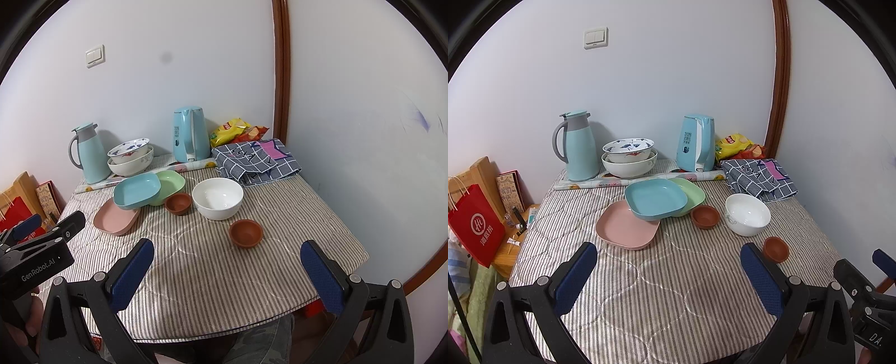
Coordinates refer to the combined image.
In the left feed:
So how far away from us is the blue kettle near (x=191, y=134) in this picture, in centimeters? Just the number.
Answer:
53.0
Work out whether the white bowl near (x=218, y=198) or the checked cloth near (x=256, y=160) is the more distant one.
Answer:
checked cloth
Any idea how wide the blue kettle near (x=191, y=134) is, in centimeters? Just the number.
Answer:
12.9
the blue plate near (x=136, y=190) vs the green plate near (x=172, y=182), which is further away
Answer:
green plate
